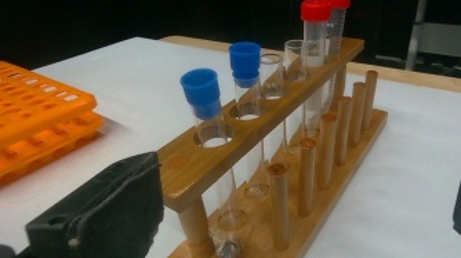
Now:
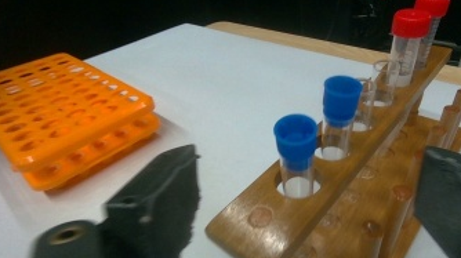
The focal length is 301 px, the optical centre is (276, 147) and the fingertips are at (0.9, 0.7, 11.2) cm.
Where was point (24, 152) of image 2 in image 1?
out of view
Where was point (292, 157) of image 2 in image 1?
[197, 102]
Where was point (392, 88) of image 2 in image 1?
[304, 67]
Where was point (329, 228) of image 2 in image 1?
[259, 195]
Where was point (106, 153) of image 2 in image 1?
[44, 150]
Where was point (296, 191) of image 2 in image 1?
[210, 144]
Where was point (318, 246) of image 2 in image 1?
[248, 210]
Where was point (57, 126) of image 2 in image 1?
out of view
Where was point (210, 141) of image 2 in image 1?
[155, 137]
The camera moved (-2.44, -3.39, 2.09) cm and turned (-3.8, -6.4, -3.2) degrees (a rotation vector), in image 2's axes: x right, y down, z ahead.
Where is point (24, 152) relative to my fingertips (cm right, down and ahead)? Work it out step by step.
In image 1: out of view, so can't triangulate
Depth ≈ 23.8 cm
Right of the camera ≈ -20.2 cm
Down from the camera ≈ 0.4 cm
Offset = (right, down, depth) − fingertips = (-20.2, 0.4, 23.8) − (0.9, 0.7, 11.2) = (-21.1, -0.3, 12.6) cm
Between the fingers? no
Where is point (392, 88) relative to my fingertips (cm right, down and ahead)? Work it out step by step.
In image 1: (304, 67)
Lens distortion: small
Corrected for the turn = (304, 67) rotated by (3.8, 6.4, 3.2) degrees = (345, 46)
Shift in x = 345 − 392 = -47 px
Pixels from centre = 345 − 276 = 69 px
Depth = (focal length × move right − pixels from centre × move ahead) / shift = (301 × (-2.44) − 69 × 2.09) / (-47) = (-734.44 − 144.21) / (-47) = -878.65 / (-47) = 18.7 cm
Right of the camera = (x − centre x) × depth / focal length = (392 − 276) × 18.7 / 301 = 7.2 cm
Down from the camera = (y − centre y) × depth / focal length = (88 − 147) × 18.7 / 301 = -3.7 cm
Offset = (right, down, depth) − fingertips = (7.2, -3.7, 18.7) − (0.9, 0.7, 11.2) = (6.3, -4.4, 7.5) cm
Between the fingers? no
